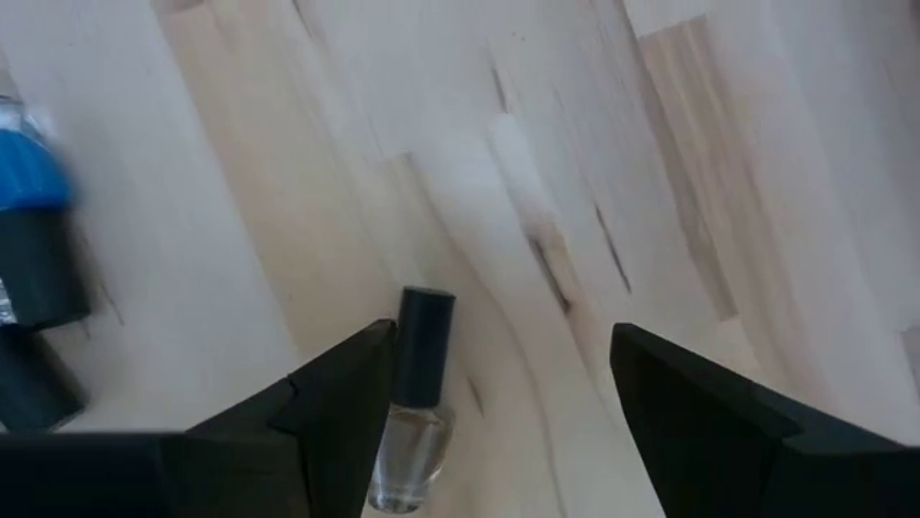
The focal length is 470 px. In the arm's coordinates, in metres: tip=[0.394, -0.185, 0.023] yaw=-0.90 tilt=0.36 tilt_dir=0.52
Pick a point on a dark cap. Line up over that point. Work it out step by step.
Dark cap: at (426, 308)
Going straight down, the gripper lands at: (487, 320)
Error right in the image ≈ -0.019 m
Error up in the image ≈ 0.005 m
Image right, in the arm's axes = (cos(yaw), sin(yaw)) = (cos(-0.90), sin(-0.90)) = (0.622, -0.783)
Image up, in the arm's axes = (-sin(yaw), cos(yaw)) = (0.783, 0.622)
Move = error right × image right + error up × image up = -0.019 × (0.622, -0.783) + 0.005 × (0.783, 0.622) = (-0.008, 0.018) m
Target = tip + move = (0.394, -0.185) + (-0.008, 0.018) = (0.386, -0.167) m
Length of the move = √((-0.008)² + 0.018²) = 0.01970 m
Lined up already (within 0.02 m)? 0.01970 < 0.02, so yes
